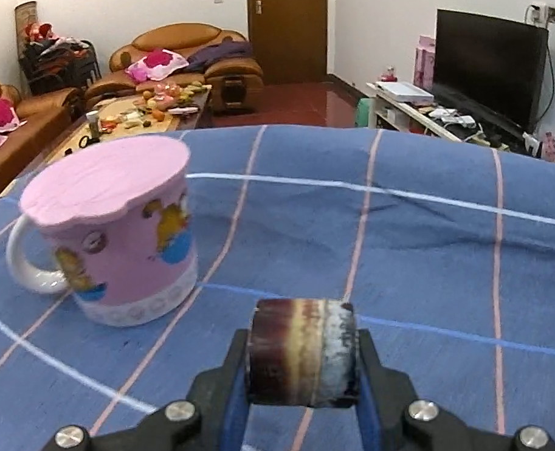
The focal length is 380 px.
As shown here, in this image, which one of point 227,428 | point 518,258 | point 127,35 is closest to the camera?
point 227,428

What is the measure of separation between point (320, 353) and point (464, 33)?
187.8 centimetres

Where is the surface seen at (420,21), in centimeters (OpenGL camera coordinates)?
(92.8, 138.6, -209.7)

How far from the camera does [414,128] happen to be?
1743mm

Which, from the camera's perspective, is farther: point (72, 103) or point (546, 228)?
point (72, 103)

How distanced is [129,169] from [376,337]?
0.518ft

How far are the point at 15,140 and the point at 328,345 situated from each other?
8.814ft

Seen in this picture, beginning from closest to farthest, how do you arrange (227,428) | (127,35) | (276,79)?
(227,428)
(127,35)
(276,79)

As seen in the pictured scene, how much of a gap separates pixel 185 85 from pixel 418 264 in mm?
2298

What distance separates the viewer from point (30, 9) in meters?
2.968

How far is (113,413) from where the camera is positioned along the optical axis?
0.486 feet

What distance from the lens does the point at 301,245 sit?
0.244 metres

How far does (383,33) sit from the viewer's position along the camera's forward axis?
2652mm

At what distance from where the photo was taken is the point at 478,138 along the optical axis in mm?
1299

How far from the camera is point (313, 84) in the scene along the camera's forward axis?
13.598ft

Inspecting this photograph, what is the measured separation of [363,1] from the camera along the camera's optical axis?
2904mm

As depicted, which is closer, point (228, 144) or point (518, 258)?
point (518, 258)

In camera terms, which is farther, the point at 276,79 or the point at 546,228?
the point at 276,79

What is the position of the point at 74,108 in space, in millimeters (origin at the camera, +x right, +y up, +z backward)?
(-1765, 1029, -2779)

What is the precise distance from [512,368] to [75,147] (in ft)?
5.592

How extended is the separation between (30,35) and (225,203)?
13.357 ft

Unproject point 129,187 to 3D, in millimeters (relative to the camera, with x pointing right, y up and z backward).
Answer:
(-71, 19, -170)

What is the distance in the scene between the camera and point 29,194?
17.6cm
